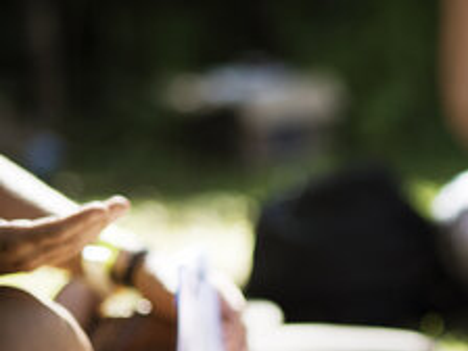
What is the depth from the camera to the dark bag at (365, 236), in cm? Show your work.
Opposite edges: (246, 286), (458, 286)
Real span across the line of sight ~ 27.7 cm
Apparent span = 458 - 246 = 212 px
Focal length ~ 2460 px
Depth = focal length * real span / apparent span = 2460 * 27.7 / 212 = 321.4 cm
